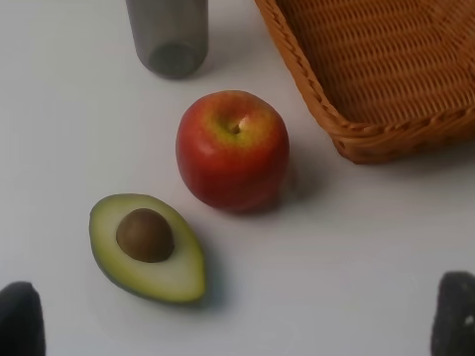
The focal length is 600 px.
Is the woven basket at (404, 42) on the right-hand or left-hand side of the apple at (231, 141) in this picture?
right
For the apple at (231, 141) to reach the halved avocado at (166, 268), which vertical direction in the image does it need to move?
down
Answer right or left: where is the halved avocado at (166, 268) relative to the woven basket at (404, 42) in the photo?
left
